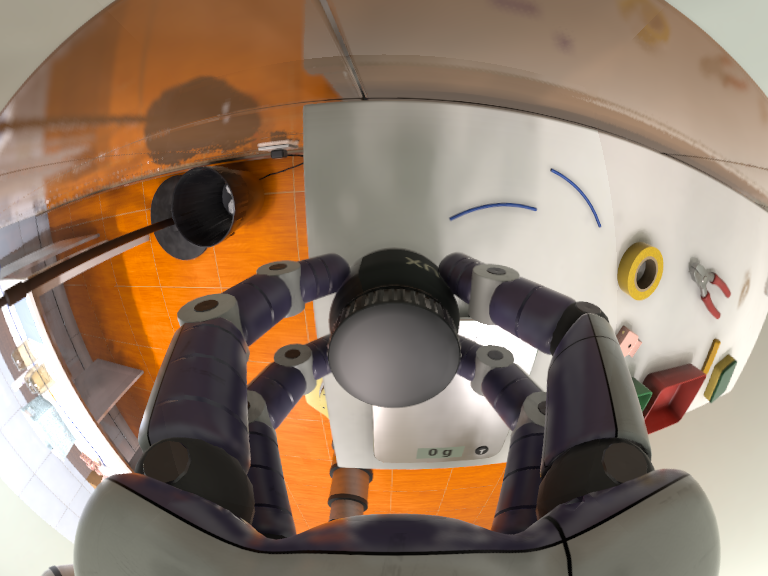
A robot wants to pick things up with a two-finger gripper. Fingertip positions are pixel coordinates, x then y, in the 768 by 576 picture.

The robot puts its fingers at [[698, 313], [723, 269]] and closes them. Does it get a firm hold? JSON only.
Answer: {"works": true}

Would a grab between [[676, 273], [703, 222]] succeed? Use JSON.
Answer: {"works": false, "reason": "misses"}

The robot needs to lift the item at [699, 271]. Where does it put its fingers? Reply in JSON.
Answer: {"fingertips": [[697, 307], [716, 267]]}

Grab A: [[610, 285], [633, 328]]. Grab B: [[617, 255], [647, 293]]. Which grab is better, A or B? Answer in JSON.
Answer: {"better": "B", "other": "slips"}

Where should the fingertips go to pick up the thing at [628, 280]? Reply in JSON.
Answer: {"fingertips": [[622, 302], [651, 235]]}

